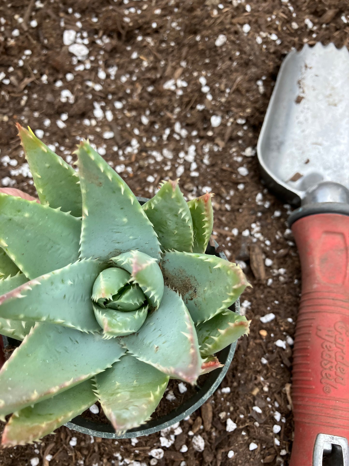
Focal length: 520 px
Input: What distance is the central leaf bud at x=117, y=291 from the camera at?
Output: 0.200 m.
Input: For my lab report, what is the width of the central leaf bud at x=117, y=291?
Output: 0.022 m.
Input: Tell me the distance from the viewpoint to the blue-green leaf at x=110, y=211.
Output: 0.205 m.
